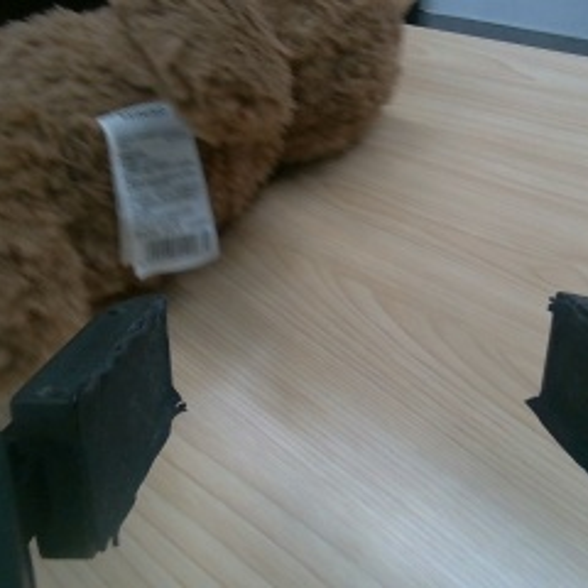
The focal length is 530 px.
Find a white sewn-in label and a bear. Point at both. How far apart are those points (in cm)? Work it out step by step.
White sewn-in label: at (158, 187), depth ≈ 20.8 cm
Bear: at (40, 184), depth ≈ 19.6 cm
Gap across the image ≈ 4.0 cm
Depth gap = 20.8 - 19.6 = 1.2 cm
Distance = √(gap across the image² + depth gap²) = √(4.0² + 1.2²) = 4.2 cm
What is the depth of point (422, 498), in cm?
18.4
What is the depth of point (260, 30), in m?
0.220
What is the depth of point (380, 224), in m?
0.282
